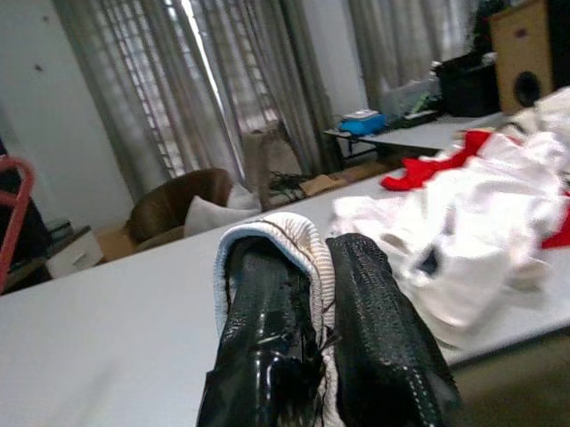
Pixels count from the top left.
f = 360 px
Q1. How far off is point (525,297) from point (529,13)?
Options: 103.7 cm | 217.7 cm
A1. 103.7 cm

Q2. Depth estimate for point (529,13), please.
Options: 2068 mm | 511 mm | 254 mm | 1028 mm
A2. 1028 mm

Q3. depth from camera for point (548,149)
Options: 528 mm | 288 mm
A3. 528 mm

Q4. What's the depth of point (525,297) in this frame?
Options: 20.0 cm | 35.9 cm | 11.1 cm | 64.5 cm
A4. 35.9 cm

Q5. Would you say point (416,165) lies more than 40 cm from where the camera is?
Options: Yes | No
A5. Yes

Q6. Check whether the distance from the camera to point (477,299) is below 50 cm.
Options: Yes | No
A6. Yes

